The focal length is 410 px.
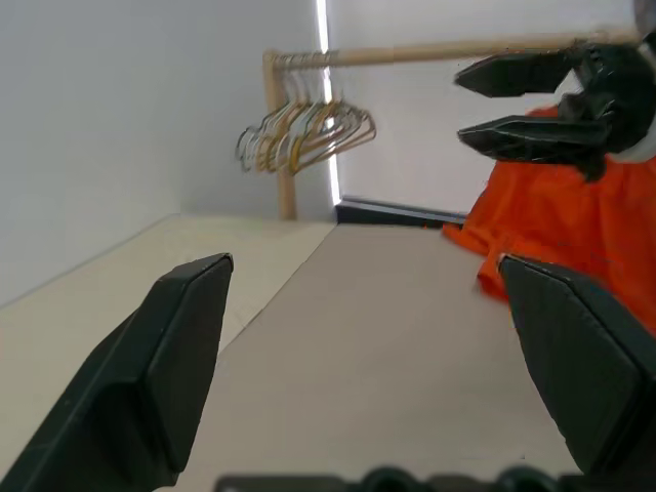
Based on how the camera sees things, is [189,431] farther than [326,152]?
No

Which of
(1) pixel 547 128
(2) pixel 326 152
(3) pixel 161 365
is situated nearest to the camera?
(3) pixel 161 365

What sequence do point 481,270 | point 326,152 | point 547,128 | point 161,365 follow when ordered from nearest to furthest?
point 161,365 < point 547,128 < point 481,270 < point 326,152

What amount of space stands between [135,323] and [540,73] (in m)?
0.31

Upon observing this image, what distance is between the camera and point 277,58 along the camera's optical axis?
2.706ft

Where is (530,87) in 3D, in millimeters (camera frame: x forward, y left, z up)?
(293, -149, 116)

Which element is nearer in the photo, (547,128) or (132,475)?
(132,475)

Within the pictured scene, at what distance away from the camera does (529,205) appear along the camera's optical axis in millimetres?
649

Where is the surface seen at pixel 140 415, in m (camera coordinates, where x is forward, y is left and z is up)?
(0.062, 0.029, -0.027)

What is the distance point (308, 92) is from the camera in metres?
0.83

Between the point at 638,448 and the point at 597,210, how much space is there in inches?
23.83

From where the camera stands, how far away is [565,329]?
78 millimetres

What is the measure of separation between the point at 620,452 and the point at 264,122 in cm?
83.7

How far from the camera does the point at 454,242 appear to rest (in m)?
0.71

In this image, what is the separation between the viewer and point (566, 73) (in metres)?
0.28

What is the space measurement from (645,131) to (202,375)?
0.30 m

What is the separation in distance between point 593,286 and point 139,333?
3.32 inches

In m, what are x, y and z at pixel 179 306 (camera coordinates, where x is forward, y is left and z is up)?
(0.072, 0.026, -0.011)

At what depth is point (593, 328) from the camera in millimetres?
70

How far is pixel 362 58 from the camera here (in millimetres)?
774

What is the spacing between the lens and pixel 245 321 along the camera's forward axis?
550 millimetres

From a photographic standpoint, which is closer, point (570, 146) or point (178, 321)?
point (178, 321)
